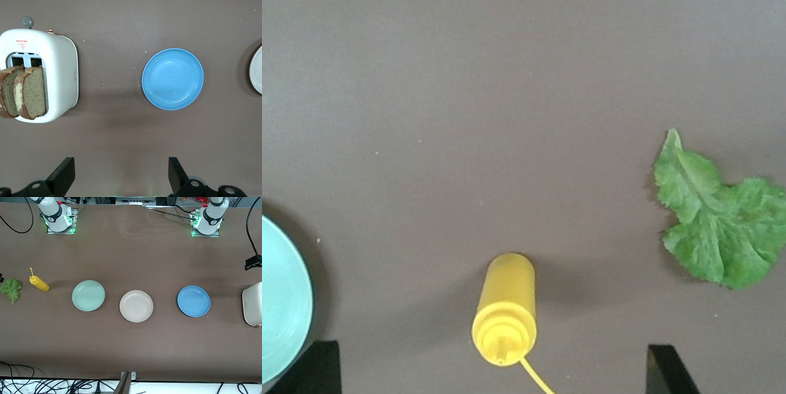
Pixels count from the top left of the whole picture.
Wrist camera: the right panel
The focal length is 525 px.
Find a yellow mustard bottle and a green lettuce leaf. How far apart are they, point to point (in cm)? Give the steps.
Yellow mustard bottle: at (505, 306), depth ≈ 38.4 cm
Green lettuce leaf: at (721, 222), depth ≈ 50.7 cm
Offset in the image plane ≈ 20.9 cm
Depth offset = 50.7 - 38.4 = 12.3 cm
Distance = sqrt(offset in the image plane^2 + depth offset^2) = sqrt(20.9^2 + 12.3^2) = 24.3 cm
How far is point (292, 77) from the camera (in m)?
0.494
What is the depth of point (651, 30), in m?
0.491
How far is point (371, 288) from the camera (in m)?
0.523
